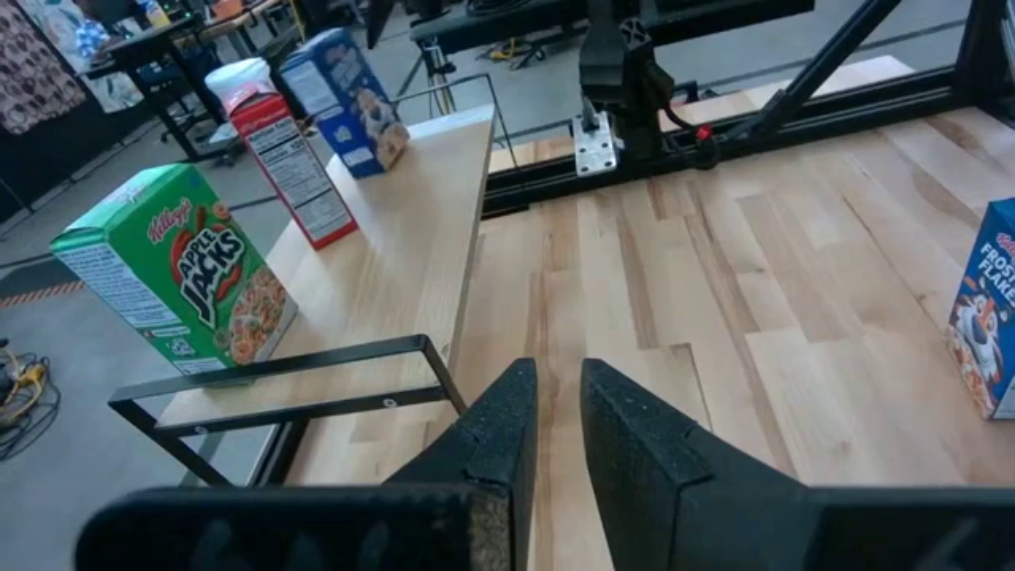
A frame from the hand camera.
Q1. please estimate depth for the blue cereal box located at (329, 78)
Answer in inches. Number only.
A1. 17.6

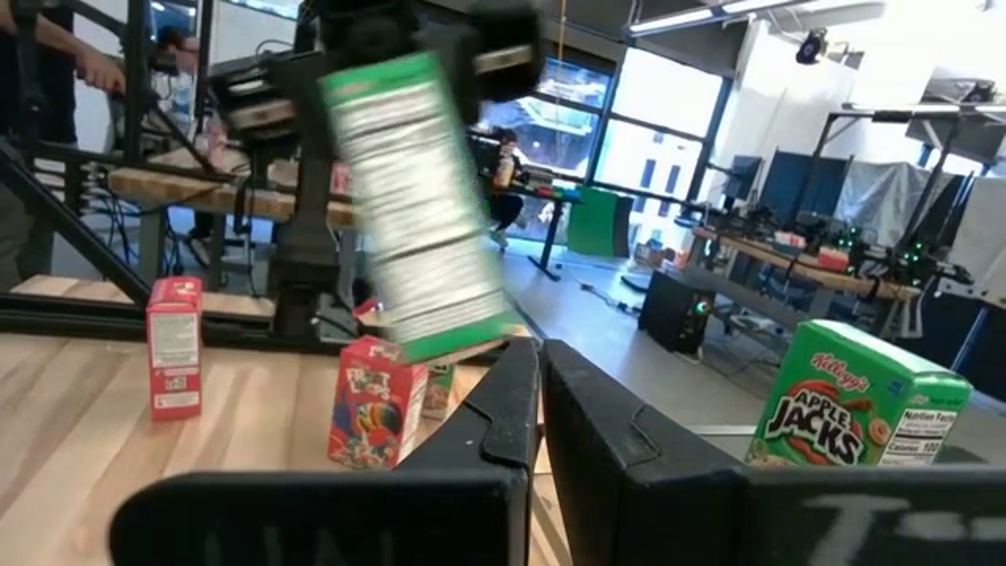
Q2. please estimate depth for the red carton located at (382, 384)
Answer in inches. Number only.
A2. 18.2

